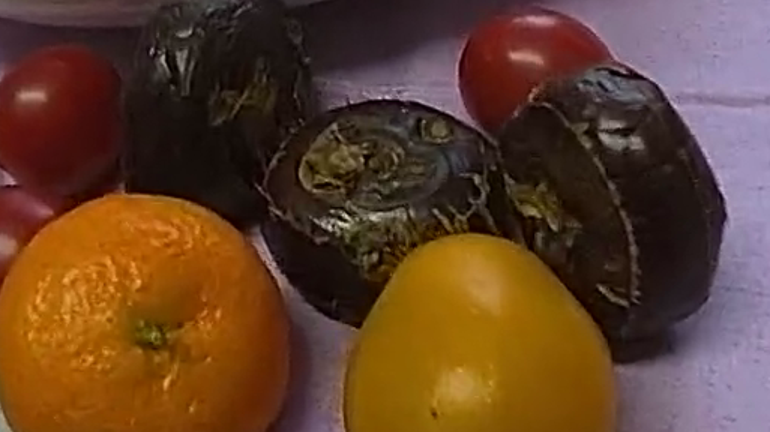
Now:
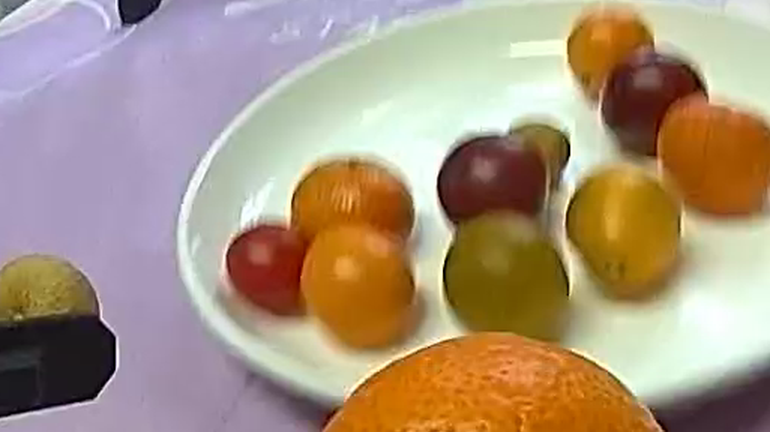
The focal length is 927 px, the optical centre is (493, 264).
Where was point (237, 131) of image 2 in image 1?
out of view
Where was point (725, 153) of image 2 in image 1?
out of view
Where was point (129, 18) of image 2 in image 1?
out of view
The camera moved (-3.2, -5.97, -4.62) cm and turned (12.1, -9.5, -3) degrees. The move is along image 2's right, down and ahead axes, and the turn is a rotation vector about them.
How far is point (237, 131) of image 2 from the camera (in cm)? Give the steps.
In image 1: out of view, so can't triangulate
Depth by eye ≈ 36.3 cm
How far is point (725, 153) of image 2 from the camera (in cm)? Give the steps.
In image 1: out of view, so can't triangulate
Depth by eye ≈ 30.2 cm
